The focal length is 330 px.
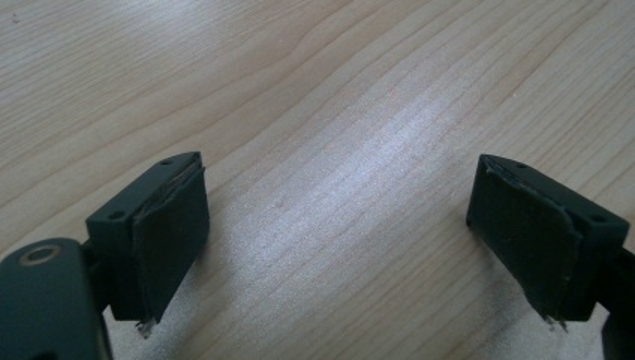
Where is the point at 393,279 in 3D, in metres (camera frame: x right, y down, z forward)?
(0.023, 0.030, 0.098)

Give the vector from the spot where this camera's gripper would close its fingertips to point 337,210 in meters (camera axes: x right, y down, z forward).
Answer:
(-0.004, 0.004, -0.006)

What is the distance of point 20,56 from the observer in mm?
128

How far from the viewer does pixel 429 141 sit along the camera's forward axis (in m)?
0.118

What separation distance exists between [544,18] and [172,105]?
0.538ft

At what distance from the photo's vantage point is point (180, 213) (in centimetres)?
7.8

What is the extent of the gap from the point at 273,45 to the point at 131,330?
112mm

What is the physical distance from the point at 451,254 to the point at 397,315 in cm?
2.6

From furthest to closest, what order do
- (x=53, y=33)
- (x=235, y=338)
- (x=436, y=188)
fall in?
(x=53, y=33) → (x=436, y=188) → (x=235, y=338)

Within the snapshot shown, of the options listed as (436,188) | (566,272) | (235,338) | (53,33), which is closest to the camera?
(566,272)

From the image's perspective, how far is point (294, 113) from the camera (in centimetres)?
12.1

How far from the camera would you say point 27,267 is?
57mm

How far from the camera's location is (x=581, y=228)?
0.062m

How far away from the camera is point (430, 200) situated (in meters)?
0.109

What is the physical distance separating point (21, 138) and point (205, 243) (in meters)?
0.078

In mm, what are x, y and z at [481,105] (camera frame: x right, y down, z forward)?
(64, -29, 125)

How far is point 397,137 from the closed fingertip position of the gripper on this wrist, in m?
0.030

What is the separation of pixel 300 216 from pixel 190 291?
3.9 centimetres

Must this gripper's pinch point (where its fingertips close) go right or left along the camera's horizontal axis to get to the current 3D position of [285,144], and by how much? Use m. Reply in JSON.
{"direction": "left", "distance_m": 0.022}

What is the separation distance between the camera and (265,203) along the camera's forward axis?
107mm

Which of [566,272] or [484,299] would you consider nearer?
[566,272]

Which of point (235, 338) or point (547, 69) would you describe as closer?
point (235, 338)

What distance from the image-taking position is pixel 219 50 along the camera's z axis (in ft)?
0.433

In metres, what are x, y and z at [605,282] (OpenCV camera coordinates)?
(0.056, 0.020, 0.062)

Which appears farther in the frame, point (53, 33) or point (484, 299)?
point (53, 33)

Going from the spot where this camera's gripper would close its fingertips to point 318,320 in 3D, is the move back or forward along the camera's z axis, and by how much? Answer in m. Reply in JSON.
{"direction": "back", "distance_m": 0.019}

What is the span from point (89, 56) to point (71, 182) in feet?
0.182
